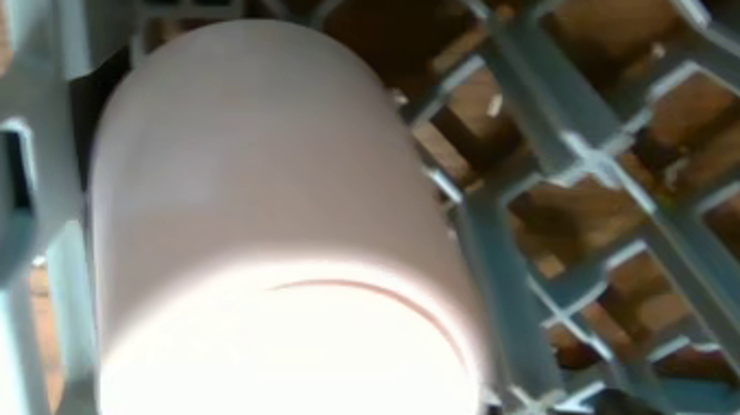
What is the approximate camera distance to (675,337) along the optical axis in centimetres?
23.6

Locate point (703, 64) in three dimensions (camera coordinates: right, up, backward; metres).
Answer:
(0.080, 0.035, -0.187)

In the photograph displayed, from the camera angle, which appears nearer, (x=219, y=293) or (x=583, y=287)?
(x=219, y=293)

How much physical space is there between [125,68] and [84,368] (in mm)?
80

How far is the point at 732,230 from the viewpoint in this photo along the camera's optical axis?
23.6 centimetres

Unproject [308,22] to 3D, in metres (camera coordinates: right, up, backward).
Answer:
(-0.017, 0.049, -0.188)

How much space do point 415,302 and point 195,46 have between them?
0.257 feet

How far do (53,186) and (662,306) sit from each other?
0.197 meters

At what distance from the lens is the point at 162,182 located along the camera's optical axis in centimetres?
10.7

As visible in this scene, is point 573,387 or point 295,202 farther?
point 573,387

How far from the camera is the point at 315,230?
9.3 cm

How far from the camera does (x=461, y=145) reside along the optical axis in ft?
0.731

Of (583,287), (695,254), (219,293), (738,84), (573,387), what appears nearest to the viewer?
(219,293)

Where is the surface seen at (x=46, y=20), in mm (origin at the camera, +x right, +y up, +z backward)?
(-66, 38, -135)

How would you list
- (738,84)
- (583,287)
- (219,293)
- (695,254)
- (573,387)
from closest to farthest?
1. (219,293)
2. (738,84)
3. (695,254)
4. (583,287)
5. (573,387)

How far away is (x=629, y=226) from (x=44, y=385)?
0.564ft

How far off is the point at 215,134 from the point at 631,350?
0.183m

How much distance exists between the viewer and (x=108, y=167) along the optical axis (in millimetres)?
126

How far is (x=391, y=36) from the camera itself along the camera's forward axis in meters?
0.199

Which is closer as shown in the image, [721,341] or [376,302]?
[376,302]

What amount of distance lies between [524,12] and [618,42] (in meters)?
0.032

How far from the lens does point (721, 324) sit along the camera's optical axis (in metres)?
0.177

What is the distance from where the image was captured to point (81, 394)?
17.7cm
